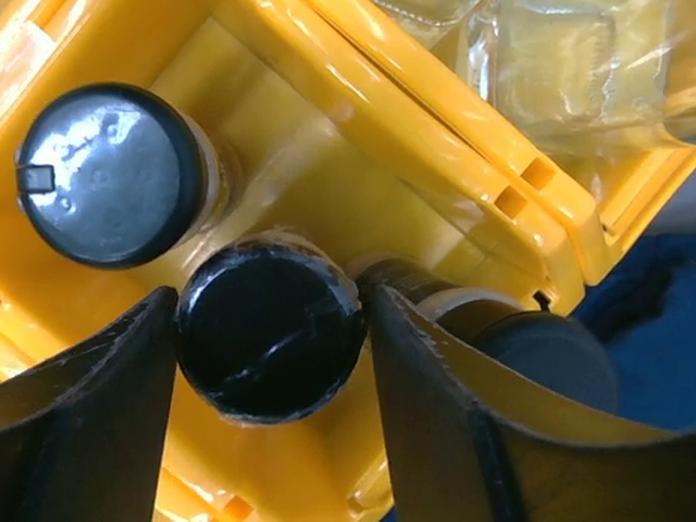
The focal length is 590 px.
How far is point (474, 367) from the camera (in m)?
0.092
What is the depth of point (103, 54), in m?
0.167
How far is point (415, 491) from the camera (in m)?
0.102
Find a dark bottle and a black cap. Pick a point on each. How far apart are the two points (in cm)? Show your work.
Dark bottle: pixel (539, 345), depth ≈ 12.7 cm
Black cap: pixel (112, 170), depth ≈ 12.3 cm
Difference in the image plane ≈ 9.9 cm
Depth difference = 12.7 - 12.3 = 0.4 cm
Straight-line distance = √(difference in the image plane² + depth difference²) = √(9.9² + 0.4²) = 9.9 cm
